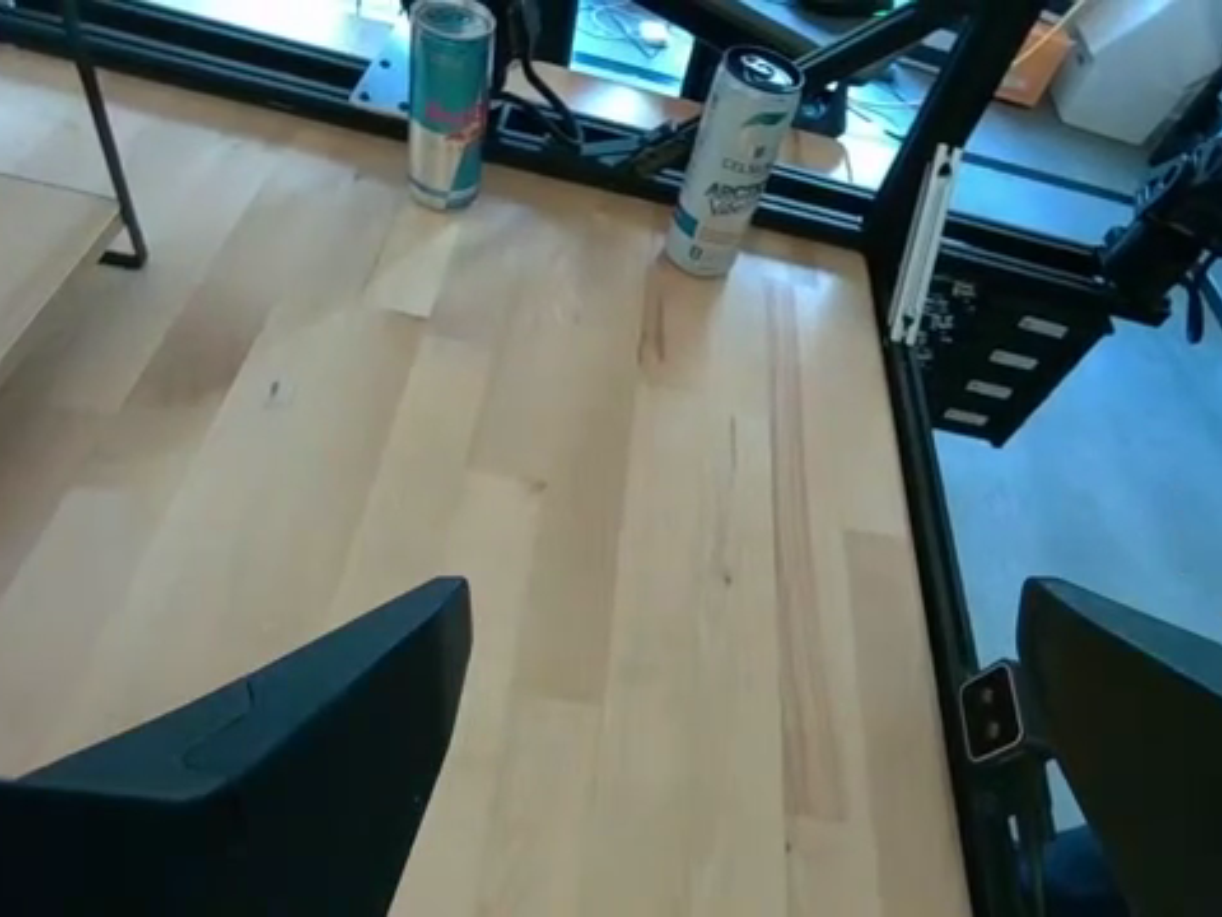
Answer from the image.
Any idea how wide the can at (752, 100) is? 5.4 centimeters.
